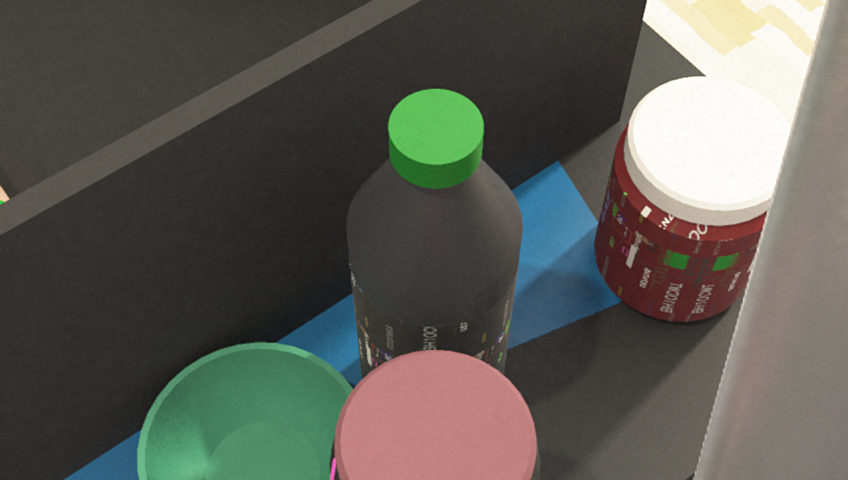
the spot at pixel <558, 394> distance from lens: 51.3 cm
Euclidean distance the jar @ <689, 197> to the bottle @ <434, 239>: 12.9 cm
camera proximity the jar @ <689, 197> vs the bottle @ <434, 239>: The bottle
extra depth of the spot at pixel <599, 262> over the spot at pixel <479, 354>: 10.1 cm
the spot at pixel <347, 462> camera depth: 34.7 cm
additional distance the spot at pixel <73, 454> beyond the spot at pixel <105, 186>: 10.9 cm
